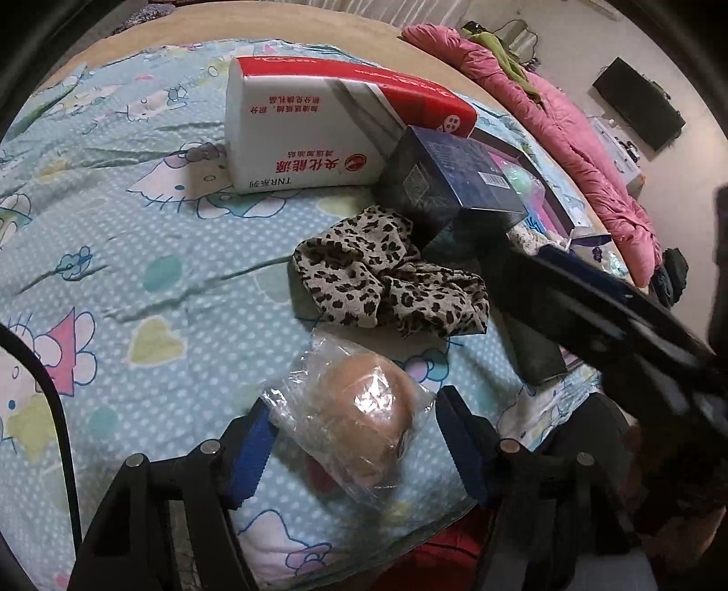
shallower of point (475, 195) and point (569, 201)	point (475, 195)
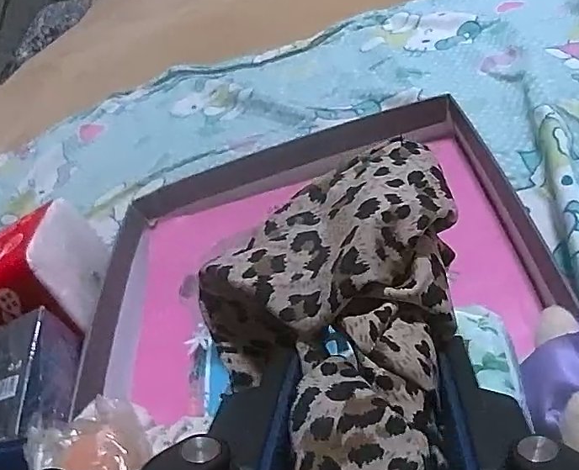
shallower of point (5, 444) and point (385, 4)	point (5, 444)
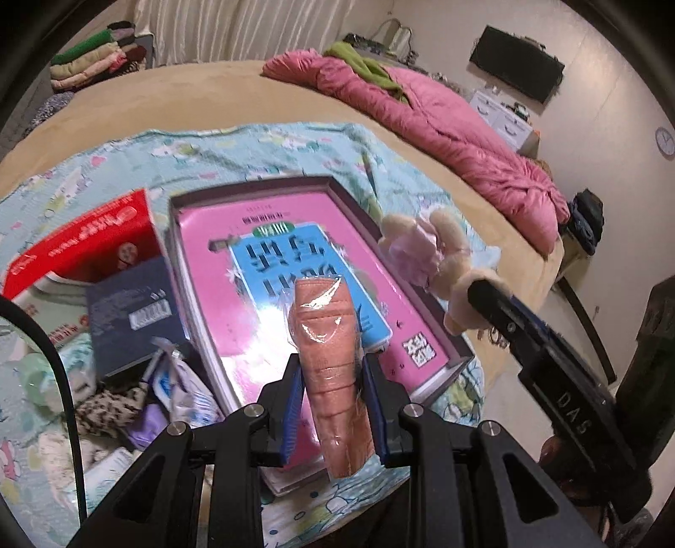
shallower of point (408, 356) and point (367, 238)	point (408, 356)
